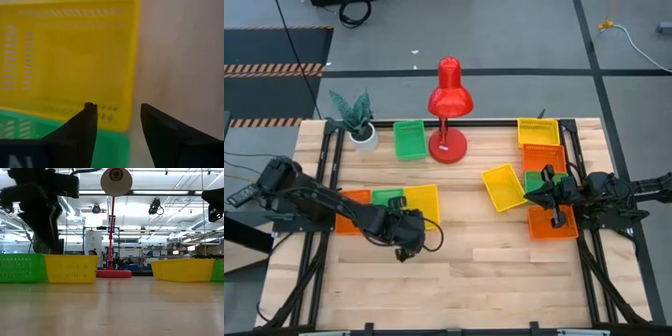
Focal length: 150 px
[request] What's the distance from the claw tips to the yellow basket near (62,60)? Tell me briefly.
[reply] Around 12.3 centimeters, I'd say.
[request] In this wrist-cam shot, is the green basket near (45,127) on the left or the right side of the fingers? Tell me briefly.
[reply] Left, that's it.
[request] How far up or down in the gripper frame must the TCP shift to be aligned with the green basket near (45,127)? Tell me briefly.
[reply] Roughly 7.0 centimeters down.
